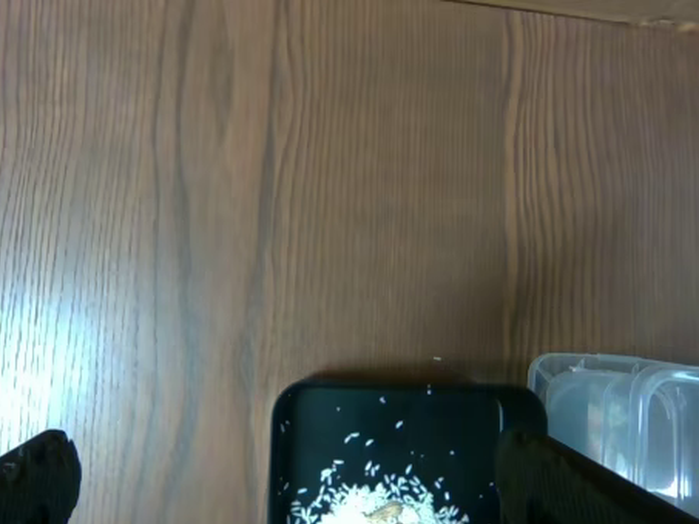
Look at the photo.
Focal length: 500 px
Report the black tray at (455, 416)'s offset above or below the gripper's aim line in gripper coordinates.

Down by 7.2 inches.

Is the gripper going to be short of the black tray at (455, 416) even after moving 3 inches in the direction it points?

Yes.

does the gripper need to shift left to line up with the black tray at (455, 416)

No.

